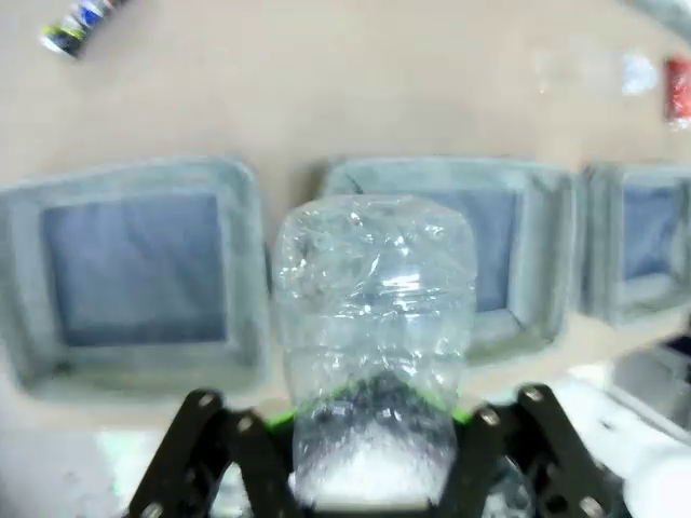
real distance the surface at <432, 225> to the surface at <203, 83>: 322 mm
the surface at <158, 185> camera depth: 345 mm
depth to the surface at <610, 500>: 66 mm
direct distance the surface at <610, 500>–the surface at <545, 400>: 44 mm
